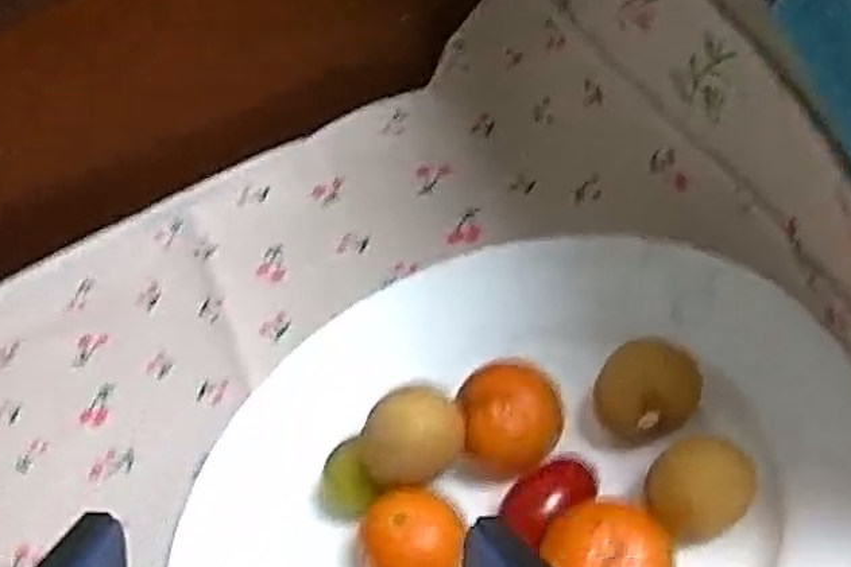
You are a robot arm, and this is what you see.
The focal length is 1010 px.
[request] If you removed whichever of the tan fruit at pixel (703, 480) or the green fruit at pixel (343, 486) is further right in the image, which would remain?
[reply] The green fruit.
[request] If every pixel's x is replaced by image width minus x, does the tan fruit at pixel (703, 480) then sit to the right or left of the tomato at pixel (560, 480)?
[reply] Left.
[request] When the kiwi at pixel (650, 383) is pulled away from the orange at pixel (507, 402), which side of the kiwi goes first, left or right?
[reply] Right.
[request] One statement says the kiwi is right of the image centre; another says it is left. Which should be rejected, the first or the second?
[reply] The second.
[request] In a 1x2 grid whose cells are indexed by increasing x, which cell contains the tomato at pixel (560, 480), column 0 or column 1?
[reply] Column 1.
